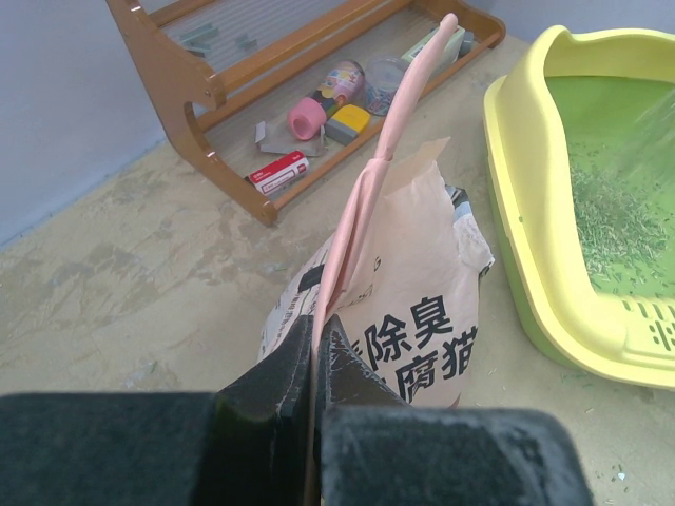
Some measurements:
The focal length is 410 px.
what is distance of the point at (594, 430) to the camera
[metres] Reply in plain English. Seen from the camera, the point at (594, 430) lies at a depth of 0.355 m.
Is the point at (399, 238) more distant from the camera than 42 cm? no
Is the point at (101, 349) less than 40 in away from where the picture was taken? yes
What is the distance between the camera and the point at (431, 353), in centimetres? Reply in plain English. The depth of the point at (431, 353) is 20.2 cm.
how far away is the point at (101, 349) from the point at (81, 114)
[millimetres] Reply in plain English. From the point at (81, 114) to the point at (101, 349) it is 261 mm.
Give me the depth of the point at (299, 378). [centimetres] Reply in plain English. The range from the camera to the point at (299, 378) is 9.1 cm.
